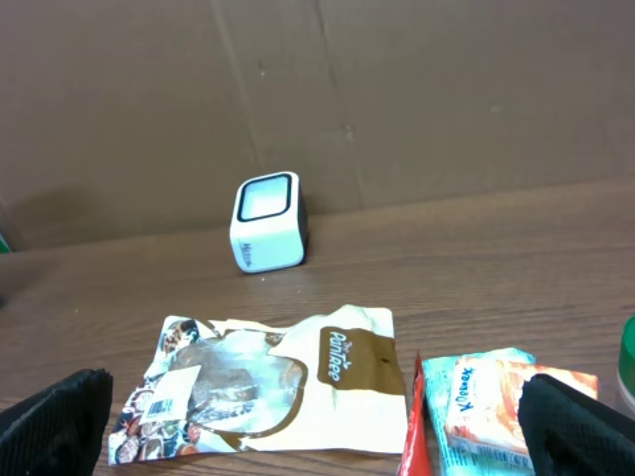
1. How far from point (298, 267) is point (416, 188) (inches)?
Close to 8.4 in.
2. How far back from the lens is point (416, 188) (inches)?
Roughly 24.2 in.
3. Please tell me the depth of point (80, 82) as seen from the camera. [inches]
The camera is 27.2 in from point (80, 82).
